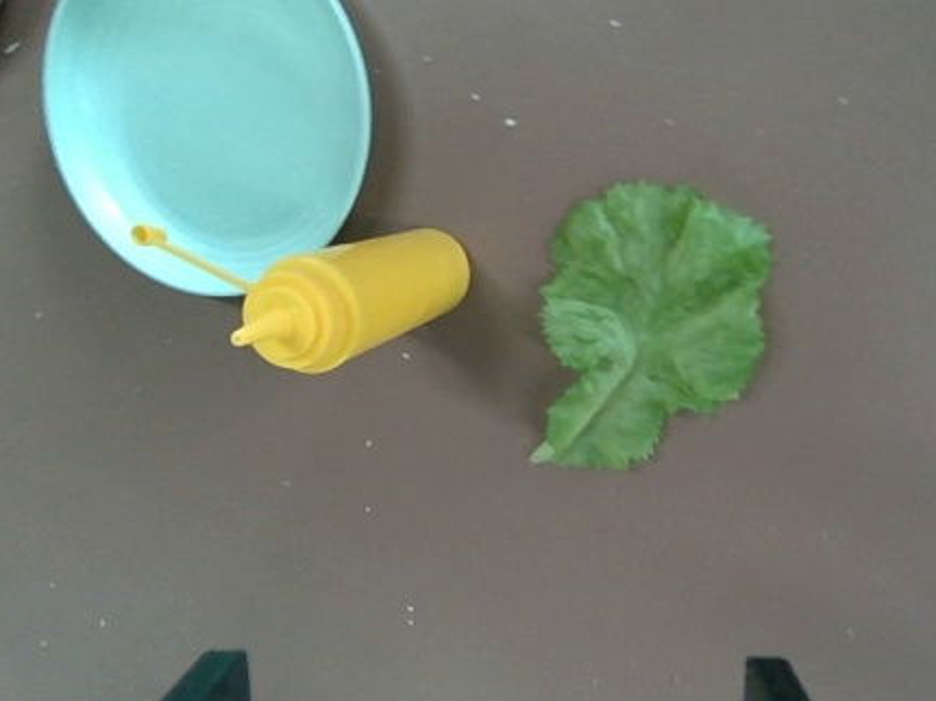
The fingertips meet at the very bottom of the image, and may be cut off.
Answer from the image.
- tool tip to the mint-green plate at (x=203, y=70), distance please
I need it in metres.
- 0.421m
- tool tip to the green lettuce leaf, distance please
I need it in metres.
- 0.287m
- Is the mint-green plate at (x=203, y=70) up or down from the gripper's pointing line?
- up
